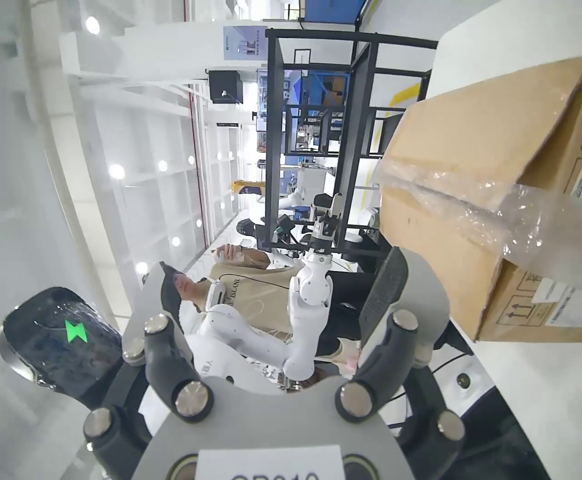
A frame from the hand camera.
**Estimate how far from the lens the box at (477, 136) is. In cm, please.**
That's 20.1 cm.

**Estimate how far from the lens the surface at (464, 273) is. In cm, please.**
That's 21.3 cm.

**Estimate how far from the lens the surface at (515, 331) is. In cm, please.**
That's 19.1 cm.

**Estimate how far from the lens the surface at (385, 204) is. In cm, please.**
That's 42.4 cm.

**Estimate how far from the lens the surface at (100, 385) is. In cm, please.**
That's 38.2 cm.

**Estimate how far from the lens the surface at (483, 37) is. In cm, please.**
That's 38.1 cm.

